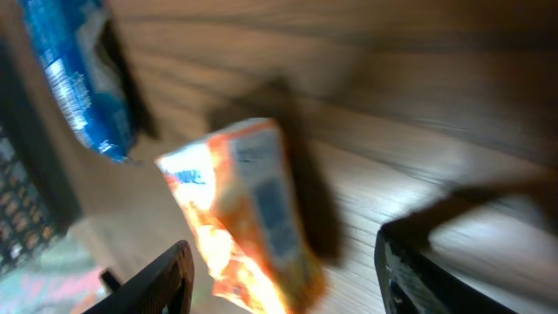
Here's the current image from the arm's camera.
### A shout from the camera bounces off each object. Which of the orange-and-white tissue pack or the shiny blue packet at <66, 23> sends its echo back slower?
the shiny blue packet

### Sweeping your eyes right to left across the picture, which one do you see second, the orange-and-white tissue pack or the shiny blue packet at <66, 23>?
the shiny blue packet

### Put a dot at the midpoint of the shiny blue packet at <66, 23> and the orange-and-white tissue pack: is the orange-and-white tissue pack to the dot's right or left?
right

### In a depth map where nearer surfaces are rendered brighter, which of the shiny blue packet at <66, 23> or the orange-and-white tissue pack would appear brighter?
the orange-and-white tissue pack

